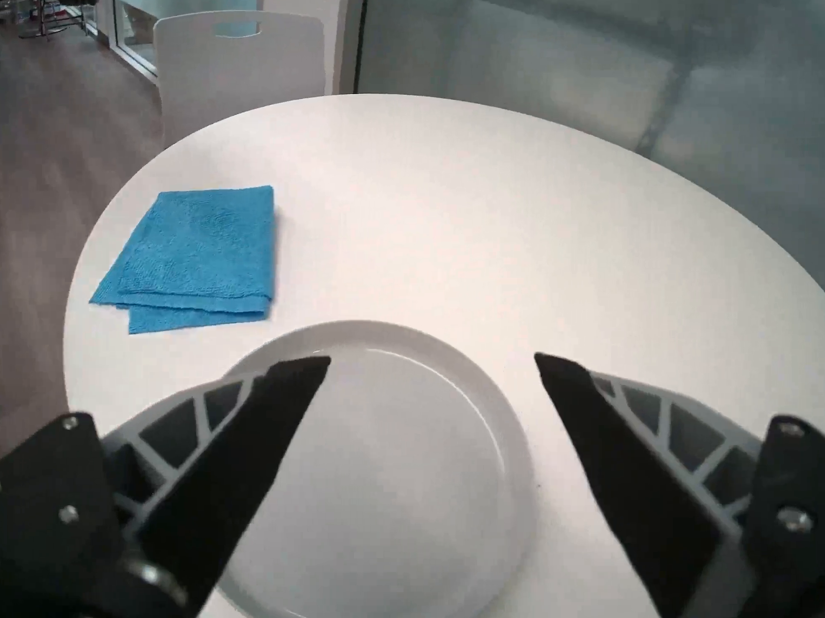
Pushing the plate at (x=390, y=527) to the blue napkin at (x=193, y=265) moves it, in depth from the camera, farther
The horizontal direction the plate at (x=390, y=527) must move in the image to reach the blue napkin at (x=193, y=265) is left.
